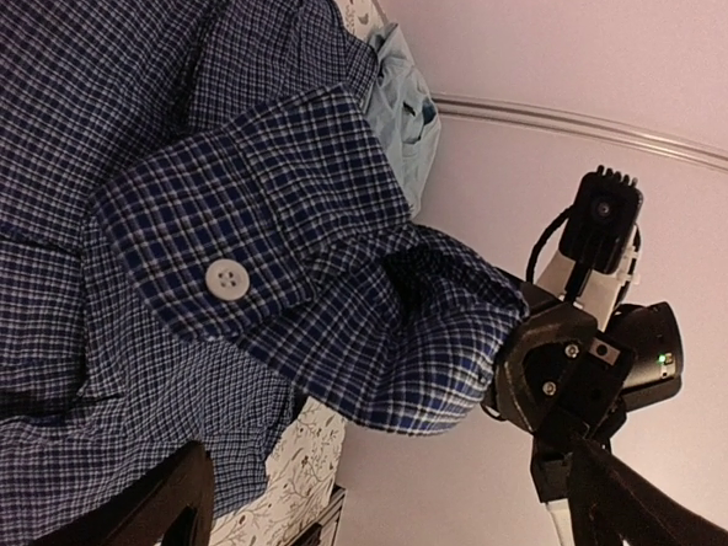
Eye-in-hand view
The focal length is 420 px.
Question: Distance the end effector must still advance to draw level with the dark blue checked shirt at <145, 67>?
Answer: Around 141 millimetres forward.

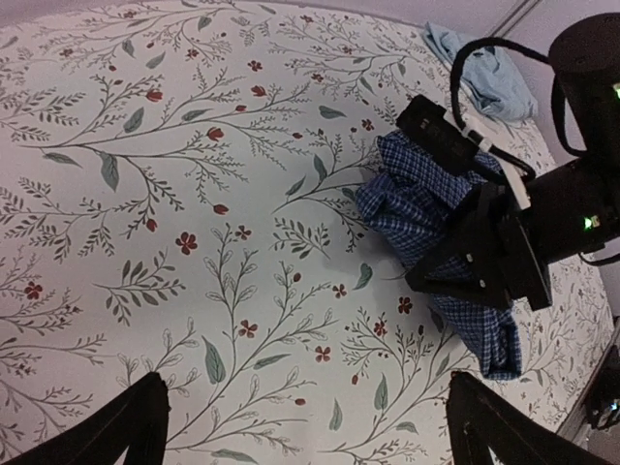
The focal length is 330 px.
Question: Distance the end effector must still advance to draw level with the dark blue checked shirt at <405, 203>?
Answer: Around 177 millimetres forward.

